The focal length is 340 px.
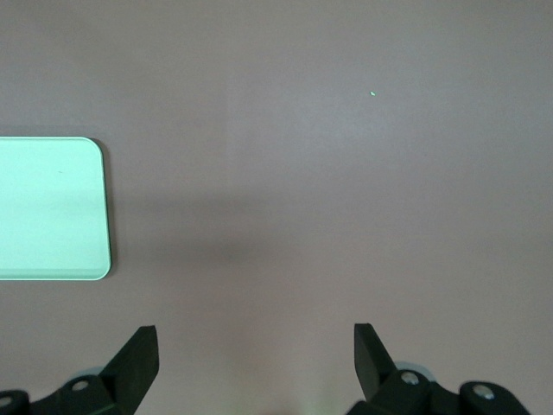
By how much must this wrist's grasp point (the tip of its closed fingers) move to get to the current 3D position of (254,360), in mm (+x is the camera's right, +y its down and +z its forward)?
(-38, 247, 508)

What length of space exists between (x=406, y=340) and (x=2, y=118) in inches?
33.88

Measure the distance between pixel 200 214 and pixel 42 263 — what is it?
1.059ft

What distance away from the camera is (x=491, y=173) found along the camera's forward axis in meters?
0.599

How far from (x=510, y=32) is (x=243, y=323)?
703mm

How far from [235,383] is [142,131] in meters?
0.526

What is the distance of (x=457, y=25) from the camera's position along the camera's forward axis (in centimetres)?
55.7

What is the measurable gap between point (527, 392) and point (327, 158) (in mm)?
631

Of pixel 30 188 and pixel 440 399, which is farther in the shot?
pixel 30 188

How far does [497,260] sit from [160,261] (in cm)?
64.0

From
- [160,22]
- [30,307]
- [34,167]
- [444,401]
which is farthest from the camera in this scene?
[30,307]

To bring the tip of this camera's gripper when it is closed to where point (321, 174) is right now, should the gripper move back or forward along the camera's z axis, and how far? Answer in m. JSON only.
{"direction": "forward", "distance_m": 0.440}

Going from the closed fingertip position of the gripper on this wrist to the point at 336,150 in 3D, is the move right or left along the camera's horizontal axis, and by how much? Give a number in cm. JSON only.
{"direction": "right", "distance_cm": 11.4}

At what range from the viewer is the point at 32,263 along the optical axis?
63.5 centimetres

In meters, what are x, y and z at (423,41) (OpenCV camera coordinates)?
(0.246, -0.284, 0.562)

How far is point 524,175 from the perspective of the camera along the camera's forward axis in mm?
599

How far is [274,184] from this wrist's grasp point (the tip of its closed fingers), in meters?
0.456

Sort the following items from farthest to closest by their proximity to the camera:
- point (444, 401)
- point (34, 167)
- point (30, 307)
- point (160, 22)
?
point (30, 307) → point (34, 167) → point (160, 22) → point (444, 401)

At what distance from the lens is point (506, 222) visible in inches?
24.21

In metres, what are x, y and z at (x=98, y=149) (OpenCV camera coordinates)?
(-0.323, -0.107, 0.595)

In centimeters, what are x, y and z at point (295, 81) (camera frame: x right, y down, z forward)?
(3.0, -21.9, 57.6)

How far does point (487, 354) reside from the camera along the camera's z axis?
663 mm

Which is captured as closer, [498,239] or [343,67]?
[343,67]

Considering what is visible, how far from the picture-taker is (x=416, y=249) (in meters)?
0.626

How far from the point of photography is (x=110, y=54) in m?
0.571

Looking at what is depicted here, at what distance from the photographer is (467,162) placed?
0.597m

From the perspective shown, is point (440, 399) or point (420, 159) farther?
point (420, 159)
